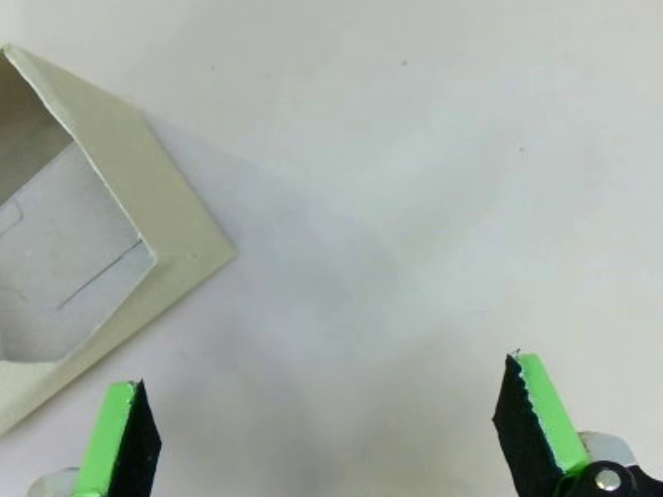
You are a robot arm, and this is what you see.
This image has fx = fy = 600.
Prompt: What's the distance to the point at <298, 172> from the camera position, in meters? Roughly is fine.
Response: 0.24 meters.

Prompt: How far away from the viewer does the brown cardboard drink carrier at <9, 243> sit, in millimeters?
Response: 254 millimeters.

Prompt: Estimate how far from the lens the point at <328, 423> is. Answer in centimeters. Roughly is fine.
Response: 24 centimeters.

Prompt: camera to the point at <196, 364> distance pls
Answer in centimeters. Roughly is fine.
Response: 25 centimeters.

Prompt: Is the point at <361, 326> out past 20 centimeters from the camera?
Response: Yes.

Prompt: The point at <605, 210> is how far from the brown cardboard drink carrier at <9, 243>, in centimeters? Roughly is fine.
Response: 27 centimeters.

